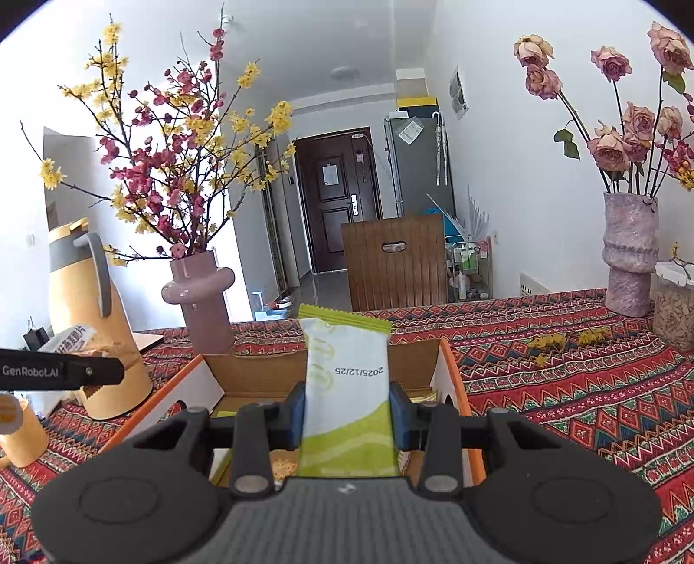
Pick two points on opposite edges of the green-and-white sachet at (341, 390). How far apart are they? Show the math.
True size ≈ 3.1 cm
Endpoints: (306, 390), (388, 392)
Size in the image = √((388 − 306)² + (392 − 390)²) = 82 px
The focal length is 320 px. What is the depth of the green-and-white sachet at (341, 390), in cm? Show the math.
Depth = focal length × true size / size in the image = 320 × 3.1 / 82 = 12.1 cm
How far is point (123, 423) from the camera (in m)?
0.383
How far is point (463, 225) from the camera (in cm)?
257.8
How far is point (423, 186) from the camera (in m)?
2.845
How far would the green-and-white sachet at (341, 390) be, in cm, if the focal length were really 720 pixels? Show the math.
Depth = focal length × true size / size in the image = 720 × 3.1 / 82 = 27.2 cm
